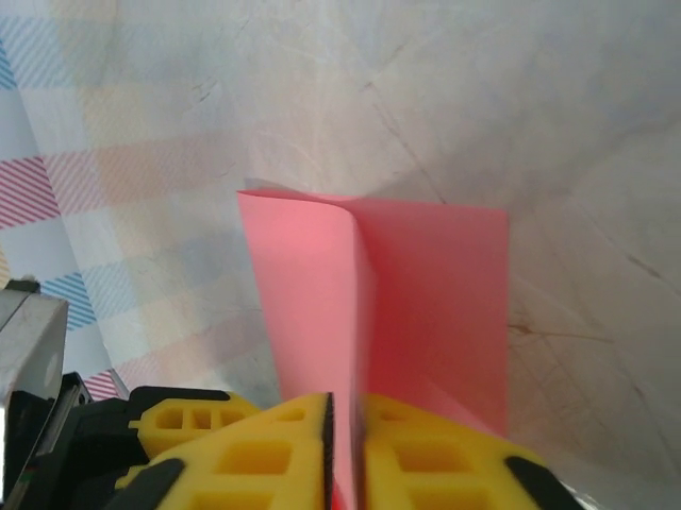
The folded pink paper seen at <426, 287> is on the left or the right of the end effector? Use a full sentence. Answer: The folded pink paper seen at <426, 287> is positioned to the gripper's right.
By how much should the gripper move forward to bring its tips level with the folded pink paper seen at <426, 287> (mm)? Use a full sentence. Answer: The approach-axis offset between the TCP and the folded pink paper seen at <426, 287> is 13mm.
